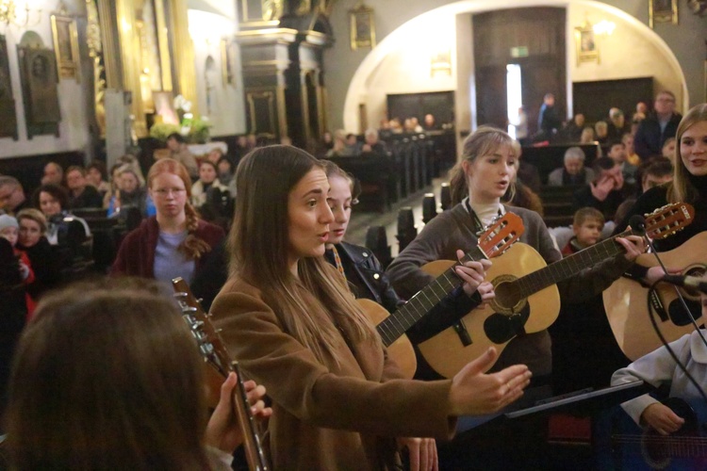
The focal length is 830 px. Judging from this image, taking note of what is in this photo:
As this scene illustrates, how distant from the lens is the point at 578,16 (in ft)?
63.2

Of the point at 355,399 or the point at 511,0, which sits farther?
the point at 511,0

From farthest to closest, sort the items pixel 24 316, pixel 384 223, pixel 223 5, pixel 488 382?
pixel 223 5
pixel 384 223
pixel 24 316
pixel 488 382

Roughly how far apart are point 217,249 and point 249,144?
1129 centimetres

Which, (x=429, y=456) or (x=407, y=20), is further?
(x=407, y=20)

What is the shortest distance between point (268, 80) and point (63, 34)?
5.78 metres

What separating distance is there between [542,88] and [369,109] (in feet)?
14.2

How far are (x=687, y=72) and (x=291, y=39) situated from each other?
8.19 m

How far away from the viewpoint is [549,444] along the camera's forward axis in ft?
11.0

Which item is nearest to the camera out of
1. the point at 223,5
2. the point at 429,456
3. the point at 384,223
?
the point at 429,456

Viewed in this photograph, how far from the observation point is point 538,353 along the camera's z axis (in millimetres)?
3098

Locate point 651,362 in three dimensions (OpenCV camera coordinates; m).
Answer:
(0.85, 0.36, 2.36)

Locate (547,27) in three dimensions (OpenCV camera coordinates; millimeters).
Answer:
(4631, -4969, 19750)

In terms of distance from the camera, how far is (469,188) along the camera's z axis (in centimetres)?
316

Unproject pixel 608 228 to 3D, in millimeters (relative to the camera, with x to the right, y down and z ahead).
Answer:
(1490, -41, 4828)

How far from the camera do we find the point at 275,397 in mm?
1683

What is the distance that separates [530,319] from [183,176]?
1728 millimetres

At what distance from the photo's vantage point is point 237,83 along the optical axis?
17.0 m

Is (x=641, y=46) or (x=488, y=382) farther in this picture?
(x=641, y=46)

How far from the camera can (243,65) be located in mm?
17109

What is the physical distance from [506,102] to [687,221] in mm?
18355

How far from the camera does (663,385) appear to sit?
91.4 inches

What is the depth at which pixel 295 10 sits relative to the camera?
683 inches
